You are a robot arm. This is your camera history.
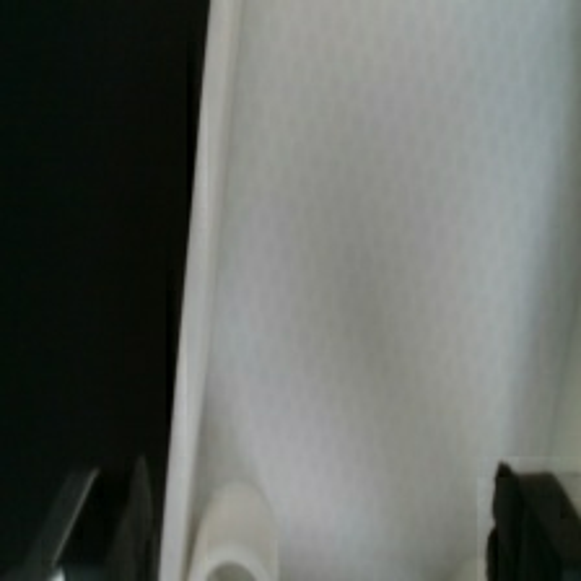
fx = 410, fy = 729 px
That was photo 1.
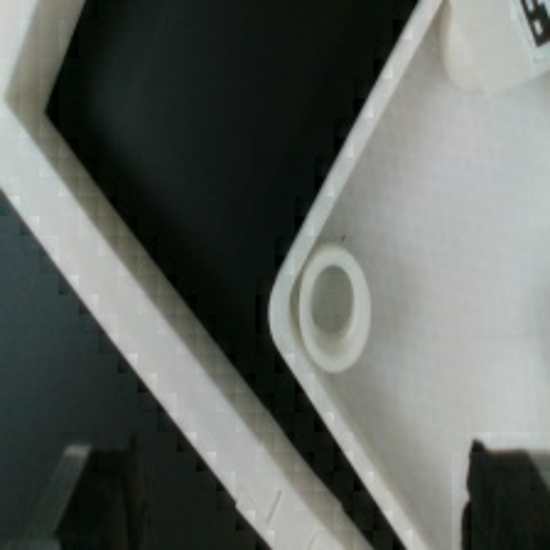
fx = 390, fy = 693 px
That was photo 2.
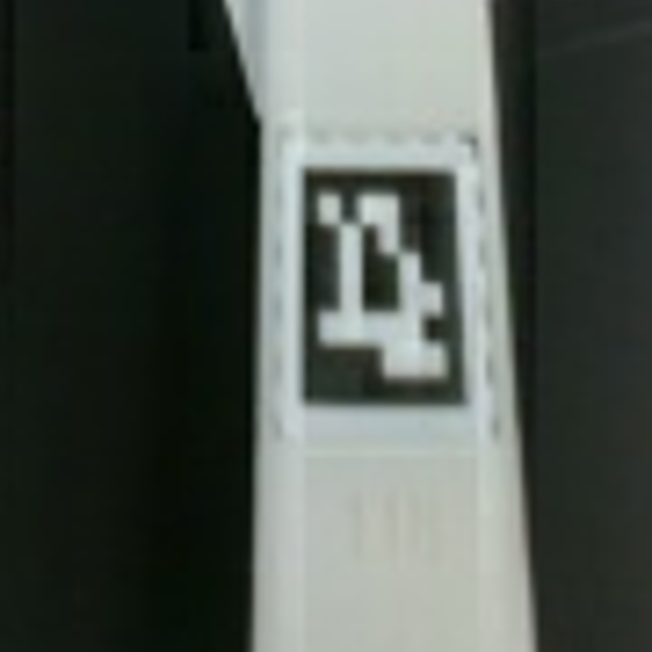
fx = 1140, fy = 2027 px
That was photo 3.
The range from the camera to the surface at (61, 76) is 19 cm.
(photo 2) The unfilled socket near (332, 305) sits 20 cm from the camera.
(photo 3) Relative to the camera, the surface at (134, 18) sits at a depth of 19 cm.
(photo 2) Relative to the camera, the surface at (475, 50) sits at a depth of 16 cm.
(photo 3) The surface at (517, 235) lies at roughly 18 cm from the camera.
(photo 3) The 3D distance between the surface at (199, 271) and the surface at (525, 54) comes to 6 cm.
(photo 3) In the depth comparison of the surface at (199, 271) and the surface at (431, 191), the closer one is the surface at (431, 191).
